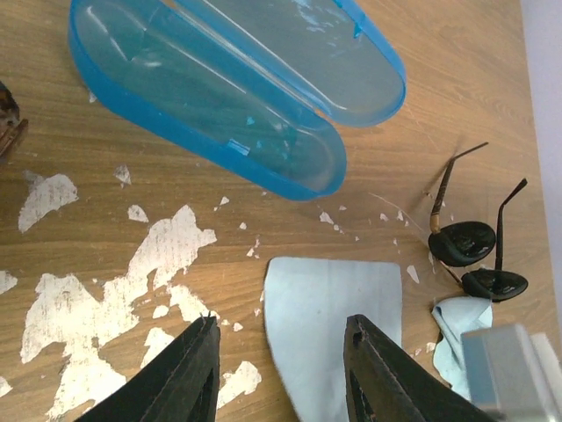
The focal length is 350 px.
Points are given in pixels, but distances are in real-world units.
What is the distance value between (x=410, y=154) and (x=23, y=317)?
302 millimetres

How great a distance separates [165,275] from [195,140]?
0.218 feet

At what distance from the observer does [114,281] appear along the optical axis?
0.499 feet

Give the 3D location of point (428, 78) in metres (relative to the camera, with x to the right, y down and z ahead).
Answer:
(0.154, -0.140, 0.352)

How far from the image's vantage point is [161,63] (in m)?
0.17

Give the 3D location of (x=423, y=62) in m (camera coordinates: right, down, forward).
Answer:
(0.147, -0.155, 0.348)

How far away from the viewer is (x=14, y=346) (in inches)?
5.06

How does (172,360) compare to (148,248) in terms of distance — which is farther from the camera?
(148,248)

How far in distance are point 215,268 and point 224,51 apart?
0.12 m

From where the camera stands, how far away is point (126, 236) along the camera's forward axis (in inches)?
6.18

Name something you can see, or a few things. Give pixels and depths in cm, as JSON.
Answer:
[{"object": "table", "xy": [413, 123], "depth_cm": 32.4}, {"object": "black round sunglasses", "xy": [463, 243], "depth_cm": 30.2}, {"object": "open blue case", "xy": [238, 88], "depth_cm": 20.3}]

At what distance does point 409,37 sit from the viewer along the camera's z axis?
1.098ft

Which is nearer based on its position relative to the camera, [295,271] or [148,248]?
[148,248]

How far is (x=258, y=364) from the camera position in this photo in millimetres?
195

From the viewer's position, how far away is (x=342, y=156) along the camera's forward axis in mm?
225

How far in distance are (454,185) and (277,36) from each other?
0.27 meters

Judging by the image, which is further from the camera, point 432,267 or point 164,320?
point 432,267

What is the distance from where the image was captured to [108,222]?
153 mm
